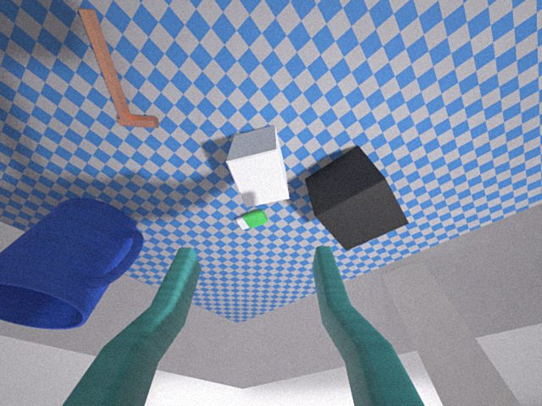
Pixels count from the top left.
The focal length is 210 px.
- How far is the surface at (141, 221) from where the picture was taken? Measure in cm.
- The depth is 26.0 cm.
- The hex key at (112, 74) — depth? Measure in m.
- Its depth is about 0.156 m.
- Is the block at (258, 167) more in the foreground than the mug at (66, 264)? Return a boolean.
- true
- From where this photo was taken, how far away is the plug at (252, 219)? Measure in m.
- The plug at (252, 219) sits about 0.247 m away.
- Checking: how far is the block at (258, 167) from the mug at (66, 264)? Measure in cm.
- About 19.3 cm, straight-line.
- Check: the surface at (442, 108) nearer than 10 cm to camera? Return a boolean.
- false
